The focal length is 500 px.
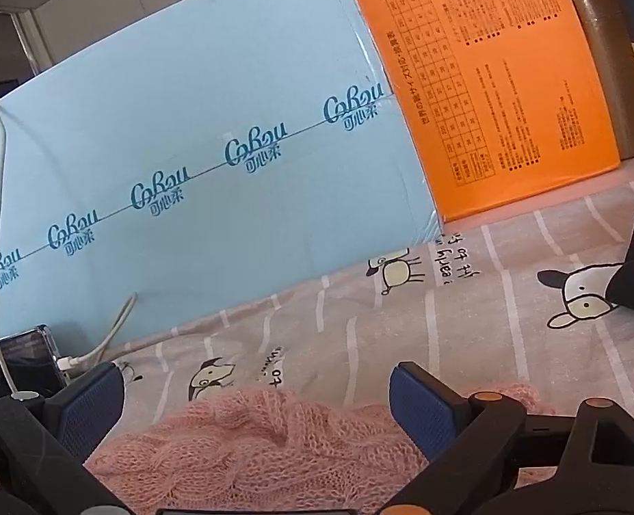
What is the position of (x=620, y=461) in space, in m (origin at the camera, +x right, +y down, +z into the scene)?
(0.055, 0.036, 0.074)

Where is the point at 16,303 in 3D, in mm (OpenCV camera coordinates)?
(-274, 44, 412)

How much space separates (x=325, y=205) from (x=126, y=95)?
7.36 inches

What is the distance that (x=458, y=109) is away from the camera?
1.464 feet

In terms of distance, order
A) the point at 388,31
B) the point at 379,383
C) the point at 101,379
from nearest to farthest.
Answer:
the point at 101,379, the point at 379,383, the point at 388,31

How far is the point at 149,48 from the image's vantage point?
1.211 feet

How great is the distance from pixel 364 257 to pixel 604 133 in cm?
25.9

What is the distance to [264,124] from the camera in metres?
0.397

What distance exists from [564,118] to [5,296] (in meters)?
0.545

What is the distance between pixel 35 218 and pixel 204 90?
0.604ft

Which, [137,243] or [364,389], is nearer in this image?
[364,389]

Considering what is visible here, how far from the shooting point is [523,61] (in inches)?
16.28

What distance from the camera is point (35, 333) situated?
378 millimetres

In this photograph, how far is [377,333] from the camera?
289 millimetres

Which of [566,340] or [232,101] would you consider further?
[232,101]

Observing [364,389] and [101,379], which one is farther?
[364,389]

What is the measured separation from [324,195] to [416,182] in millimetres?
80

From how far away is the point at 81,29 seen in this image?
3695mm

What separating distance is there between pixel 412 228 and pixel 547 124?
0.165 meters

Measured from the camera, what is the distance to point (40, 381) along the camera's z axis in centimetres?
38.4

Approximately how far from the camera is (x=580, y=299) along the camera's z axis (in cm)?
25.5

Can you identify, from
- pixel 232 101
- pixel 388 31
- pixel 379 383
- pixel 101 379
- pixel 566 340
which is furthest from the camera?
pixel 388 31

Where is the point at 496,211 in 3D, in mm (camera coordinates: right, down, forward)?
(170, -42, 462)
